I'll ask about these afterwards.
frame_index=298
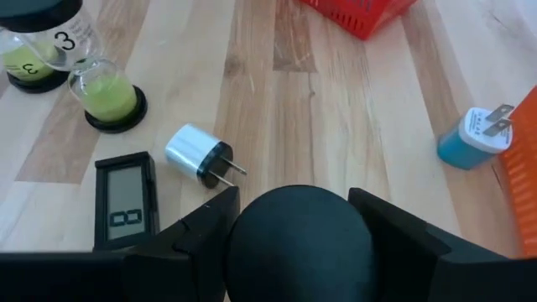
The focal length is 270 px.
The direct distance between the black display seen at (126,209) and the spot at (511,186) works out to 26.8 centimetres.
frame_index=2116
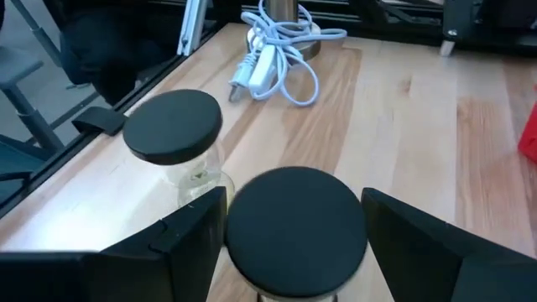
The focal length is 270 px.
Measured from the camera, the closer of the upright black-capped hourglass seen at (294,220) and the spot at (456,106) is the upright black-capped hourglass seen at (294,220).
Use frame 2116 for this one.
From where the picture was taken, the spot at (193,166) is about 13.6 centimetres away.
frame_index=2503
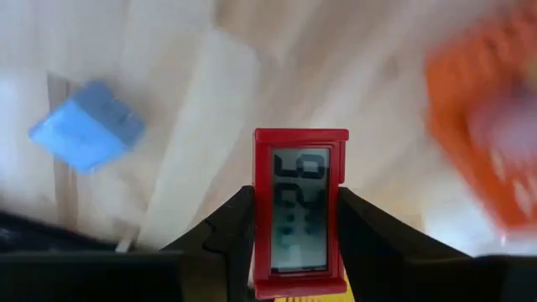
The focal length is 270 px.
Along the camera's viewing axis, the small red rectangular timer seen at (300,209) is 9.9 centimetres out.
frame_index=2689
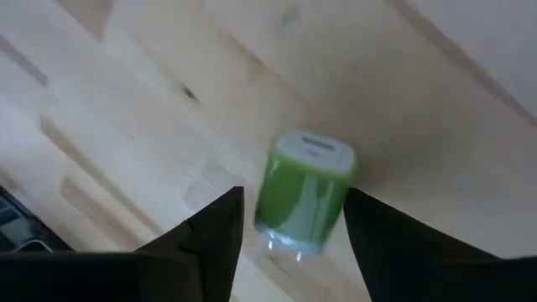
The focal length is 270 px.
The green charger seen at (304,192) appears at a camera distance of 8.6 centimetres.
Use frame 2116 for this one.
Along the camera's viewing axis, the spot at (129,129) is 12.5 centimetres out.
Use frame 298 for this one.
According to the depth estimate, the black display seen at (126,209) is 17.2 centimetres from the camera.
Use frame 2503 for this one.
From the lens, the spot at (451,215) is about 23.2 centimetres away.
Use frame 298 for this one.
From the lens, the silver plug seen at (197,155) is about 17.1 centimetres away.
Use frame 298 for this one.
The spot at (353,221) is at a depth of 7.7 centimetres.
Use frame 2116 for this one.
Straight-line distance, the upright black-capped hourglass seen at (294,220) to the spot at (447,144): 20.5 centimetres.
